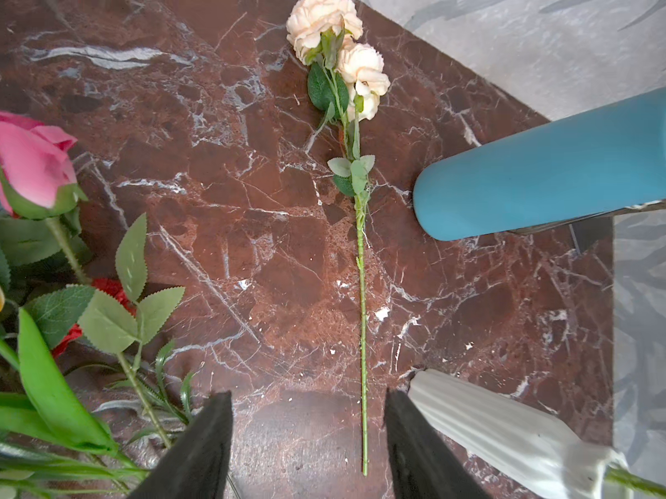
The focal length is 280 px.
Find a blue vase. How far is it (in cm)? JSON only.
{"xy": [603, 160], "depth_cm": 20.7}
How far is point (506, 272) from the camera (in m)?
0.445
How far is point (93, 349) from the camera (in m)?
0.232
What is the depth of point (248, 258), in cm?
28.8
